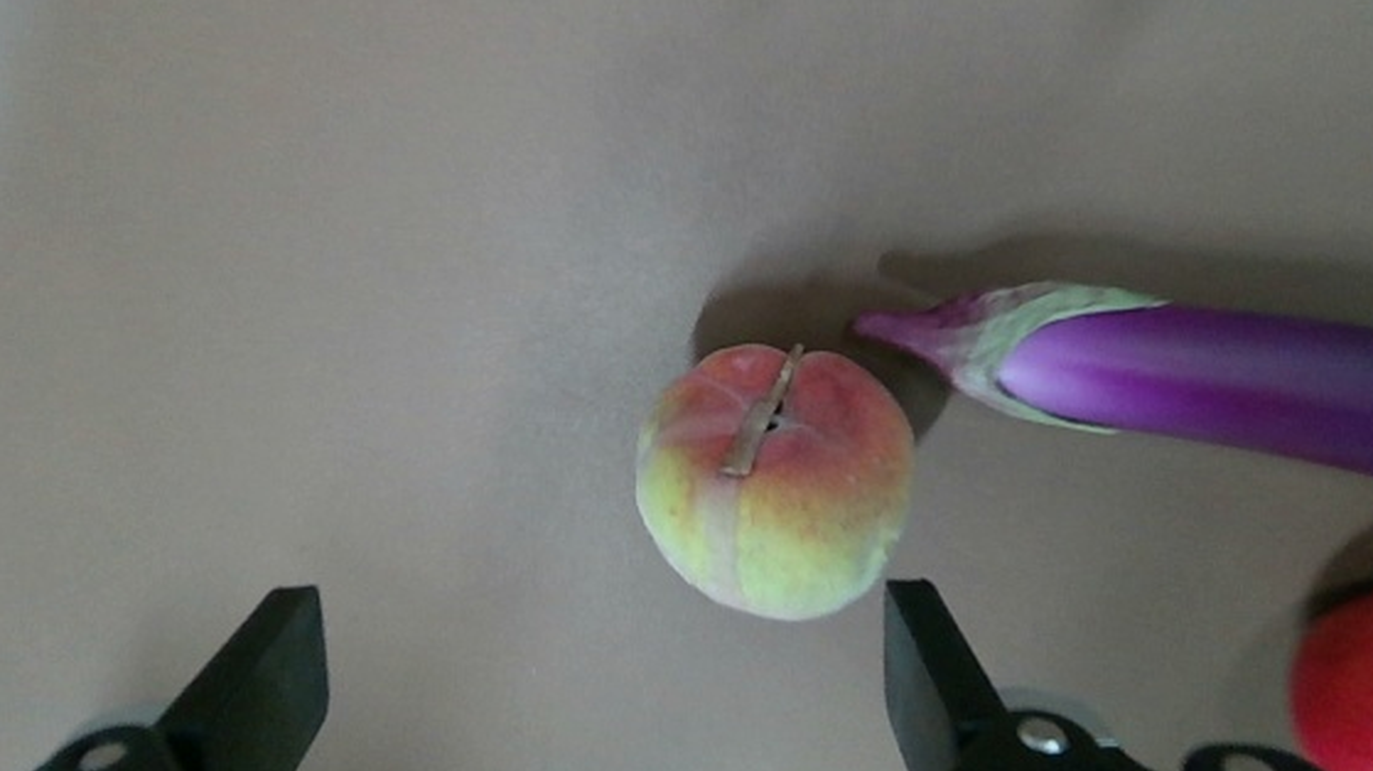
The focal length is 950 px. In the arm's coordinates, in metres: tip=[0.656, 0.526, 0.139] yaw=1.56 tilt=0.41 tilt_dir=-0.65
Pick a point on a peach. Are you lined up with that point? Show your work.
Peach: at (774, 457)
Where the gripper would land: (742, 263)
Gap right in the image ≈ 0.019 m
Gap up in the image ≈ -0.022 m
Image right, in the arm's axes = (cos(yaw), sin(yaw)) = (cos(1.56), sin(1.56)) = (0.011, 1.000)
Image up, in the arm's axes = (-sin(yaw), cos(yaw)) = (-1.000, 0.011)
Move = gap right * image right + gap up * image up = 0.019 * (0.011, 1.000) + (-0.022) * (-1.000, 0.011) = (0.022, 0.019) m
Target = tip + move = (0.656, 0.526) + (0.022, 0.019) = (0.678, 0.545) m
Length of the move = sqrt(0.022^2 + 0.019^2) = 0.029 m
Lined up (within 0.02 m)? 0.029 >= 0.02, so no
